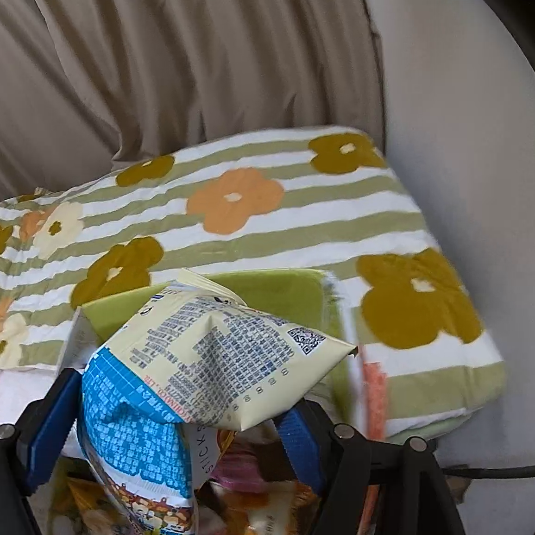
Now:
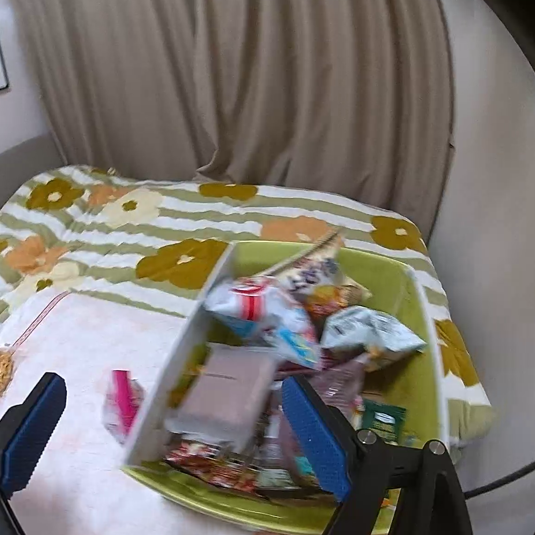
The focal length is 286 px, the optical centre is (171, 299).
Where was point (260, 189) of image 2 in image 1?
[176, 156]
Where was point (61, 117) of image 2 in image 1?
out of view
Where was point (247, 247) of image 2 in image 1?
[92, 316]
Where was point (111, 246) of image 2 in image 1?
[47, 282]
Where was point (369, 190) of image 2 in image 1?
[300, 110]
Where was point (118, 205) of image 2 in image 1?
[45, 231]
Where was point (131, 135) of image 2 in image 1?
[38, 150]
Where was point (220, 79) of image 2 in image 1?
[92, 61]
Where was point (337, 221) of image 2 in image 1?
[269, 162]
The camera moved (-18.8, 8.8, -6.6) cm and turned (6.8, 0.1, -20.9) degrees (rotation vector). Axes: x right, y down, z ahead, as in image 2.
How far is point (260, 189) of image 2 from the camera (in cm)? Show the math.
Same point in image 1: (176, 156)
Lens distortion: too large to triangulate
Depth by eye: about 111.6 cm
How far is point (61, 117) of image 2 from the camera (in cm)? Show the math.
Same point in image 1: out of view, so can't triangulate
Depth by eye: about 144.2 cm
